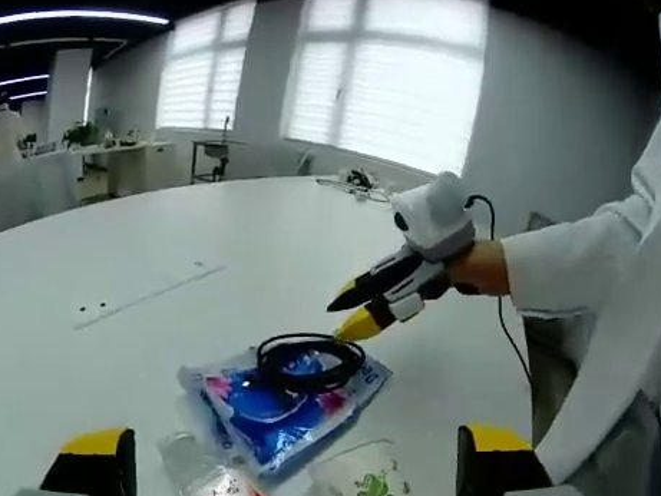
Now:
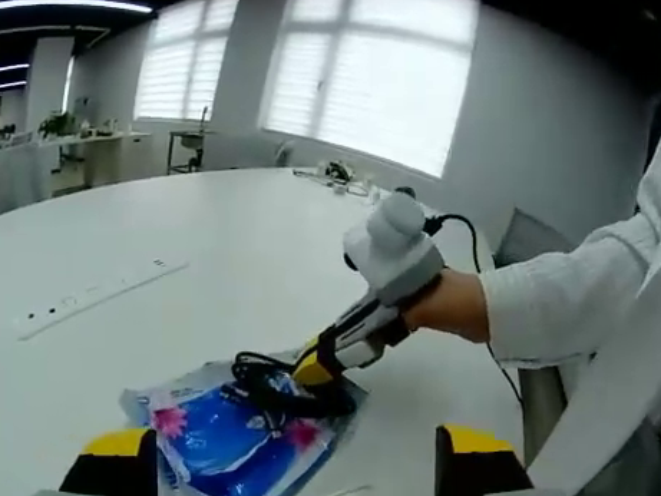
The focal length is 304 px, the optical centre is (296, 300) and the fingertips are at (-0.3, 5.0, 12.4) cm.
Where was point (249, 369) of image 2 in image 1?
[287, 348]
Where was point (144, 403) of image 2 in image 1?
[198, 379]
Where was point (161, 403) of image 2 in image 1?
[212, 374]
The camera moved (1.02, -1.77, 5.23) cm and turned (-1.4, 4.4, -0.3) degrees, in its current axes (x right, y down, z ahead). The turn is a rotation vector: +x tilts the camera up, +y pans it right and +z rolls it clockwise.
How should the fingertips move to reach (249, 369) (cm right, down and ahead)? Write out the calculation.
Same point in image 1: (287, 348)
Lens distortion: small
Without the rotation = (287, 348) rotated by (1.4, -4.4, 0.3) degrees = (263, 341)
Parallax in y = 341 − 369 = -28 px
Pixels from centre = 341 − 300 = 41 px
Depth = (focal length × move down − pixels from centre × move ahead) ÷ parallax = (304 × (-1.77) − 41 × 5.23) ÷ (-28) = (-538.08 − 214.43) ÷ (-28) = -752.51 ÷ (-28) = 26.9 cm
Right of the camera ≈ -4.3 cm
Down from the camera ≈ 6.2 cm
From the fingertips = (right, down, depth) − fingertips = (-4.3, 6.2, 26.9) − (-0.3, 5.0, 12.4) = (-4.0, 1.2, 14.5) cm
Between the fingers? no
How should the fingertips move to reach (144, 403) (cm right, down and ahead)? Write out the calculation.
Same point in image 1: (198, 379)
Lens distortion: too large to triangulate
Depth ≈ 22.4 cm
Right of the camera ≈ -13.0 cm
Down from the camera ≈ 8.8 cm
From the fingertips = (right, down, depth) − fingertips = (-13.0, 8.8, 22.4) − (-0.3, 5.0, 12.4) = (-12.7, 3.8, 10.0) cm
Between the fingers? no
